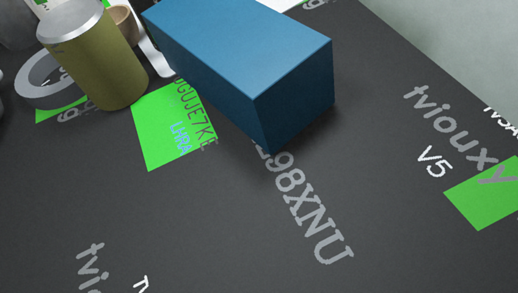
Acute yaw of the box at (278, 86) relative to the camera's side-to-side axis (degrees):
50
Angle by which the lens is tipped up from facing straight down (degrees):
37
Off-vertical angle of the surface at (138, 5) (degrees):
0
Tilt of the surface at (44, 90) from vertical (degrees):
90
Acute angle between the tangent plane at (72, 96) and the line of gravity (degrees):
0
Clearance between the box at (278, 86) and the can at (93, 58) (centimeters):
3
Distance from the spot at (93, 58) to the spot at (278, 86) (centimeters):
21
